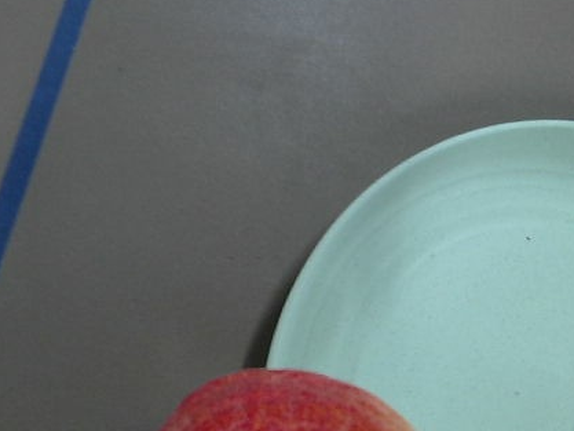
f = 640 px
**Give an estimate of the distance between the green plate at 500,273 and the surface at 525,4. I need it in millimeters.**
Roughly 122 millimeters.

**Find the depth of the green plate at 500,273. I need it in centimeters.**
Roughly 27.0 centimeters.

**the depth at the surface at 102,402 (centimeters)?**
Roughly 24.2 centimeters.

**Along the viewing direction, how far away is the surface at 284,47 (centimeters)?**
Roughly 26.8 centimeters.

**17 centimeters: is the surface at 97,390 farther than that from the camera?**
Yep.

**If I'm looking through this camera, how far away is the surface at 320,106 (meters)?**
Roughly 0.269 meters.

